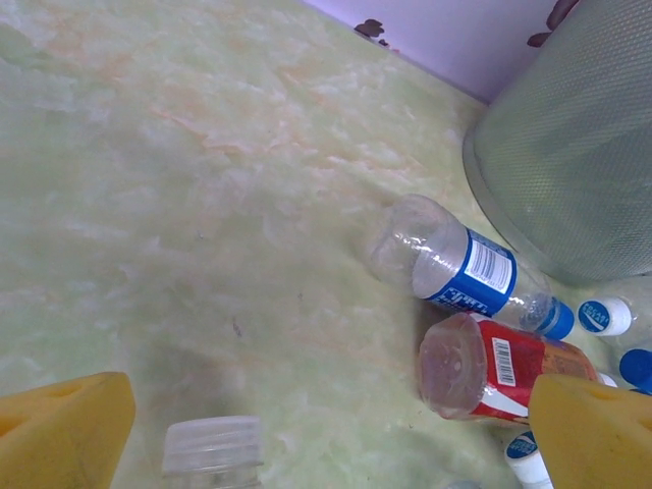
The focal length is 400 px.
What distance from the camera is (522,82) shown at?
0.335 metres

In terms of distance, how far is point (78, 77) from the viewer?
0.260 metres

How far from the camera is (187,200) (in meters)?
0.251

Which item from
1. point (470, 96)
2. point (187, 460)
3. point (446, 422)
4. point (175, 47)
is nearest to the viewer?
point (187, 460)

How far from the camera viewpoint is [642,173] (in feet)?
0.855

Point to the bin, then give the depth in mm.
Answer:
(571, 154), 290 mm

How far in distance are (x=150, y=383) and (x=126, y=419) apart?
0.114 meters

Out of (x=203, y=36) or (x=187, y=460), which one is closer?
(x=187, y=460)

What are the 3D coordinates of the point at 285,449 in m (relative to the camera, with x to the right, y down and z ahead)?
(-0.021, 0.106, 0.206)

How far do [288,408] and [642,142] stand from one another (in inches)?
10.73

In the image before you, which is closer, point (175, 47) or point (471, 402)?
point (471, 402)

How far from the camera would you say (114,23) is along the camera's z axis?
0.294 metres

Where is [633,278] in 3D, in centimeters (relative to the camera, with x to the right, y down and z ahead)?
(26.0, 2.9, 33.5)

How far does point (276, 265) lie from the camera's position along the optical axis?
255 mm

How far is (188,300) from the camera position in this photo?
222mm

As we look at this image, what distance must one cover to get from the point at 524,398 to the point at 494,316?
5.7cm

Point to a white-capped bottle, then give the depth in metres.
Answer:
(213, 457), 0.153 metres

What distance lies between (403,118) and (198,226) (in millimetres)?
235

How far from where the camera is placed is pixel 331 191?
0.303 m
